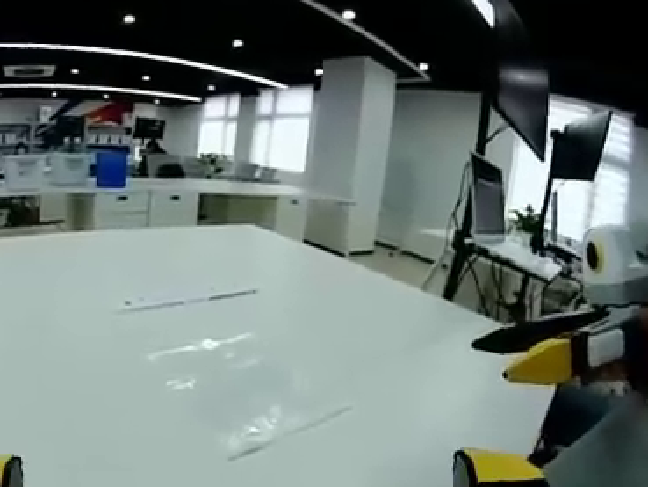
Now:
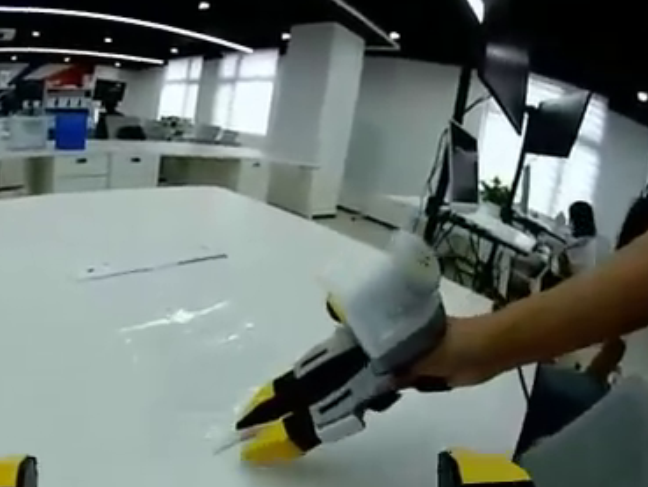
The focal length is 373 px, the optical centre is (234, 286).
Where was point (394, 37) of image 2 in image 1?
[423, 69]
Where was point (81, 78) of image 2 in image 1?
[121, 115]
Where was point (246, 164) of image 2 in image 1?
[284, 201]
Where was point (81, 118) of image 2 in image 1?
[122, 155]
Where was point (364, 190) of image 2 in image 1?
[401, 225]
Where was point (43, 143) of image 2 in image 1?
[84, 179]
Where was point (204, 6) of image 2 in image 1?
[238, 43]
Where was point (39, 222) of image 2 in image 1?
[81, 256]
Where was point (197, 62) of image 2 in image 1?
[234, 99]
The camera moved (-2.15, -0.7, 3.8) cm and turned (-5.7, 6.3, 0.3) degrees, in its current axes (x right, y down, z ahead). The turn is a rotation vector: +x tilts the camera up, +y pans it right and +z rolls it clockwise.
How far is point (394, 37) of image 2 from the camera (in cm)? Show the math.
Same point in image 1: (423, 69)
Lens distortion: too large to triangulate
Estimated depth ≈ 386.5 cm
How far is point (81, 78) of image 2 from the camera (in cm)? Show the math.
Same point in image 1: (121, 115)
Lens distortion: too large to triangulate
Estimated depth ≈ 557.1 cm
